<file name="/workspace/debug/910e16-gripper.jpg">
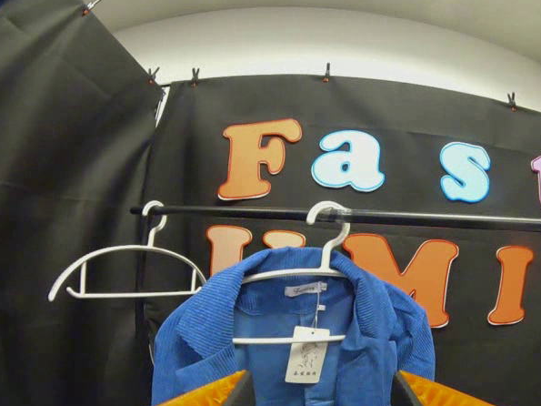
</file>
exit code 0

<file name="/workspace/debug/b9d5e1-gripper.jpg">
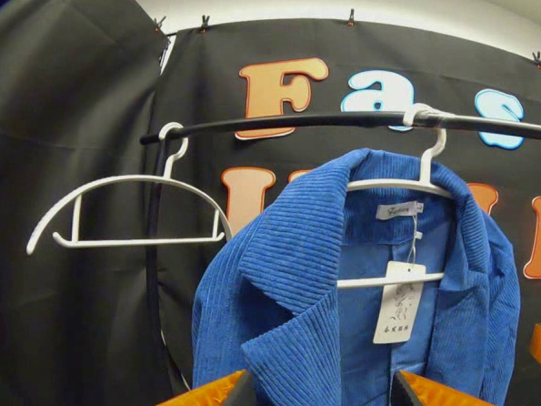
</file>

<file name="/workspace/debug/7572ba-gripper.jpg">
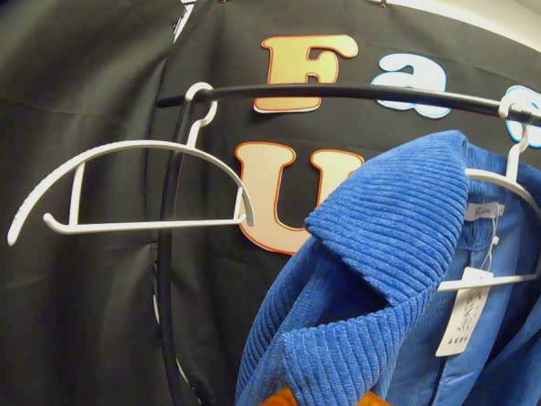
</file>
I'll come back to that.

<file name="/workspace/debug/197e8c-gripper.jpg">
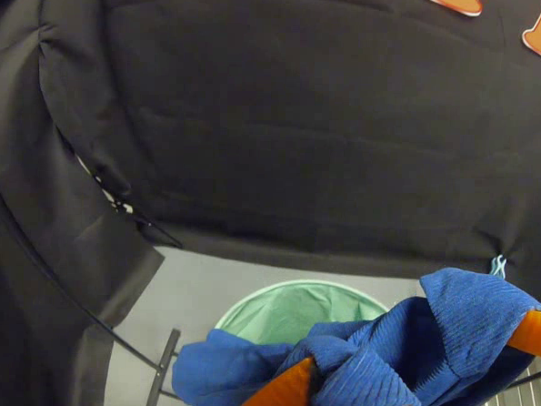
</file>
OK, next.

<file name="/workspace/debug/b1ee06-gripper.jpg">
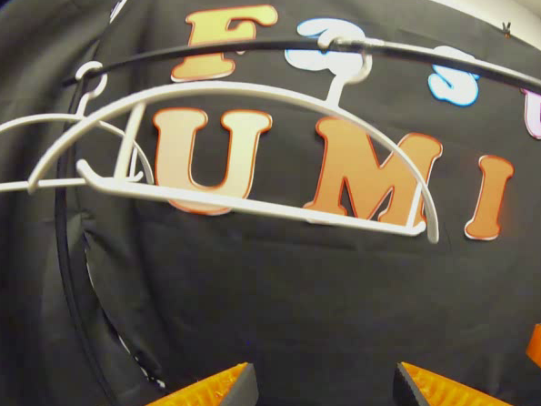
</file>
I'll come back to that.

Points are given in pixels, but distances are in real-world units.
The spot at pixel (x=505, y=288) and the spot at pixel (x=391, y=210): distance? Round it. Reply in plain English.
Somewhere around 54 cm.
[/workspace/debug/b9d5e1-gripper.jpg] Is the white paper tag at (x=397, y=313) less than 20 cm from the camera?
No.
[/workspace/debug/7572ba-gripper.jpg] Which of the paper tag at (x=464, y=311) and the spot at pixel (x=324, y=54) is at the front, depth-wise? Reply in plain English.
Looks like the paper tag at (x=464, y=311).
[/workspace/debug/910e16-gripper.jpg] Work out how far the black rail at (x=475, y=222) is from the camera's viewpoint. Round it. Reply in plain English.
The camera is 26 cm from the black rail at (x=475, y=222).
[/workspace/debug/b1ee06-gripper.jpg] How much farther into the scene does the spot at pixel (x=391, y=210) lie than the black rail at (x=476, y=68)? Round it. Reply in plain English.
55 cm more distance.
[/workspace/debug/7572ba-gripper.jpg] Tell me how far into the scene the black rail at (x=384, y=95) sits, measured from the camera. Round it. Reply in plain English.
Its depth is about 24 cm.
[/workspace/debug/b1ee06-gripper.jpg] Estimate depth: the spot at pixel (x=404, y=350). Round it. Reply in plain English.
It's about 77 cm away.
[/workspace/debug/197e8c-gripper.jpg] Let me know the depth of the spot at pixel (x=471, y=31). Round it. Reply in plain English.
Close to 41 cm.
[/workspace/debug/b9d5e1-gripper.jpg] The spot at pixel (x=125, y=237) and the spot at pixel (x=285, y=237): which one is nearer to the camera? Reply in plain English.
The nearer one is the spot at pixel (x=285, y=237).
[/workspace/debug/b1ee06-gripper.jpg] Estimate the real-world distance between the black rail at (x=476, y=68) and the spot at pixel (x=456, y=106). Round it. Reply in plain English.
Just about 64 cm.
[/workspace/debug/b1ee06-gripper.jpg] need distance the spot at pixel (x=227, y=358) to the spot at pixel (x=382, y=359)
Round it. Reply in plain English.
Just about 53 cm.
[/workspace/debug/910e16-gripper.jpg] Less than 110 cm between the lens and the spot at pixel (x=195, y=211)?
Yes.
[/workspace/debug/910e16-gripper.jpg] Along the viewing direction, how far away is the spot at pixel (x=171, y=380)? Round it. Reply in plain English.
Approximately 25 cm.
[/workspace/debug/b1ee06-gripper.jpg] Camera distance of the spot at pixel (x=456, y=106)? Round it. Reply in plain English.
It's 65 cm away.
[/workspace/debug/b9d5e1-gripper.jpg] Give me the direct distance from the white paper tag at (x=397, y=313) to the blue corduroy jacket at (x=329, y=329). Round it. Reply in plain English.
Approximately 13 cm.
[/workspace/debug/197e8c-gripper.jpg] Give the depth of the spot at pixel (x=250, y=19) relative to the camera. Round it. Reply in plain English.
About 49 cm.
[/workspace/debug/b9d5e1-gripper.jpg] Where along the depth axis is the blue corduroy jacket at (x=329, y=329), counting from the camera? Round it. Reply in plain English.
It's 16 cm away.
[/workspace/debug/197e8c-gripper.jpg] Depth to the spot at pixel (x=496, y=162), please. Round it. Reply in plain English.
It's about 64 cm away.
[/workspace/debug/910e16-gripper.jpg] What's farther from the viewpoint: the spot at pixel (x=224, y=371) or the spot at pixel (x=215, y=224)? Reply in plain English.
It would be the spot at pixel (x=215, y=224).
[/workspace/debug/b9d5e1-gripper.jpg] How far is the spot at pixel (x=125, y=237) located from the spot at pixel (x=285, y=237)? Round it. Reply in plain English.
Roughly 79 cm in a straight line.
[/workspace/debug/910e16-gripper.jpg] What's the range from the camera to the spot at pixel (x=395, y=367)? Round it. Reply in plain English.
Maybe 31 cm.
